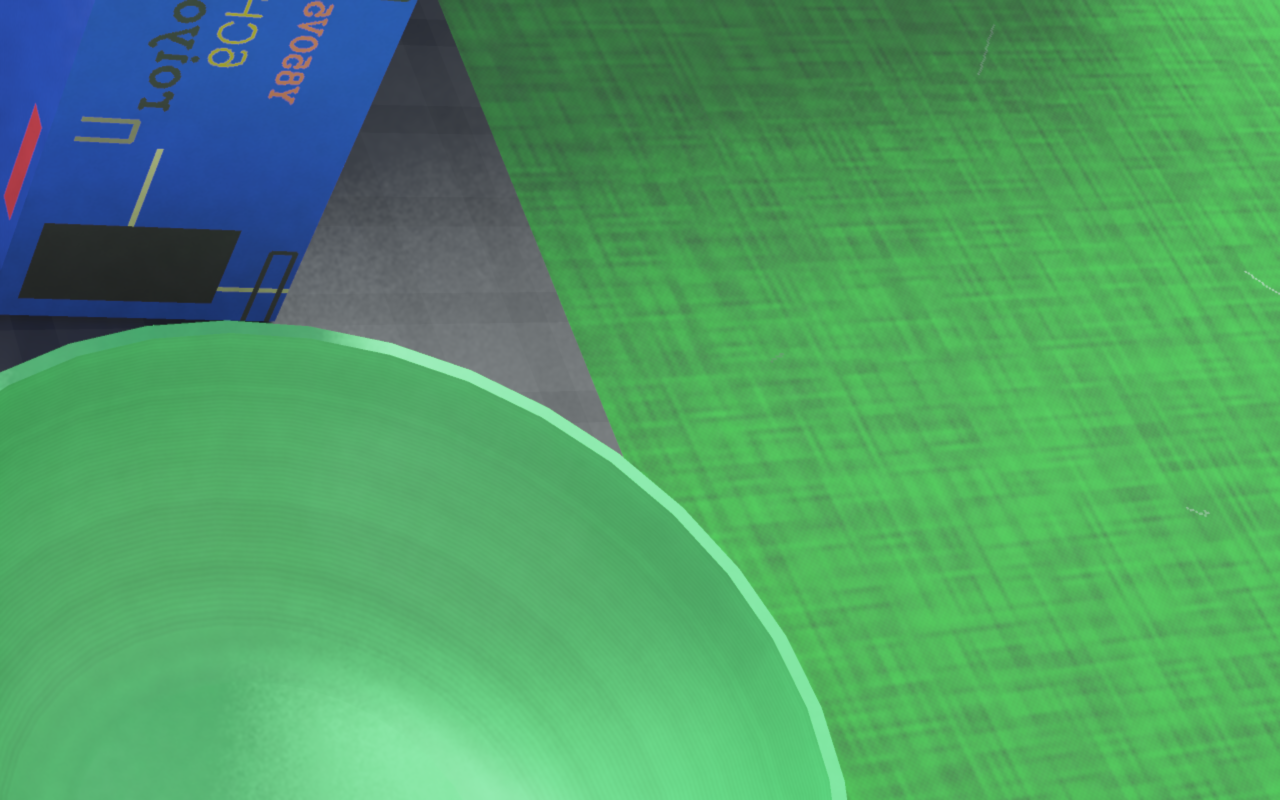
Looking at this photo, is the point at (x=959, y=416) farther from the camera than the point at (x=335, y=536)? Return a boolean. Answer: true
Say the depth of the point at (x=868, y=447). I need it in inches. A rough figure will do. Answer: 28
Find the depth of the point at (x=227, y=221). I need it in inches. A rough figure will do. Answer: 25
For this image, determine the depth of the point at (x=631, y=695). I need it in inches. A rough figure will do. Answer: 24
